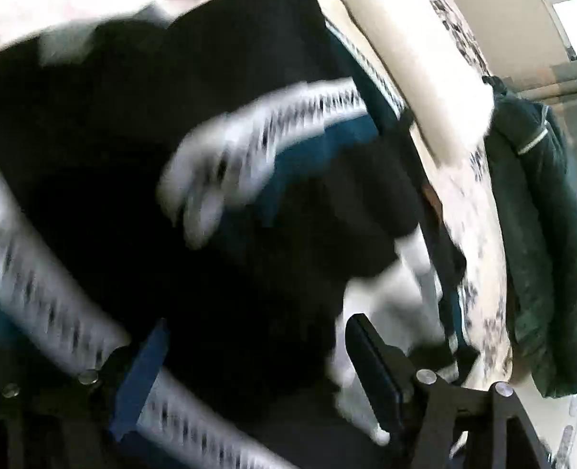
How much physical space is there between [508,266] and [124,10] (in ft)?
2.324

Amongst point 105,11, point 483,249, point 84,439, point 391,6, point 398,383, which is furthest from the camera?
point 483,249

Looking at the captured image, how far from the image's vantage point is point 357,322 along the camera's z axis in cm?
10.1

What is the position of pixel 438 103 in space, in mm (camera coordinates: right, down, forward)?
(146, -123, 230)

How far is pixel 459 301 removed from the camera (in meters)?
0.270

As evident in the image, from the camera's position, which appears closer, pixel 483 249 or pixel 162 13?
pixel 162 13

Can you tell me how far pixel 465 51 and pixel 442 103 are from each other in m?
0.477

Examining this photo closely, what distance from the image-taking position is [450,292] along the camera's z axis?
0.791ft

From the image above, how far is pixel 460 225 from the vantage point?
297 millimetres

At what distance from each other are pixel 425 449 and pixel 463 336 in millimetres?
317

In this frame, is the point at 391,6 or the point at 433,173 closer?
the point at 391,6

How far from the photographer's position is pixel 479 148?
1.367 feet

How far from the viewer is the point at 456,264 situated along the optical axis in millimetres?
260

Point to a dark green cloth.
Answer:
(550, 249)

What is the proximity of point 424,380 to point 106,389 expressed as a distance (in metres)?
0.085

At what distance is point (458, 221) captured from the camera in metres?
0.294

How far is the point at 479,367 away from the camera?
367mm

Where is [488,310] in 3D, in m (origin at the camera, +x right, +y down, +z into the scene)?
(0.335, 0.123, 0.388)
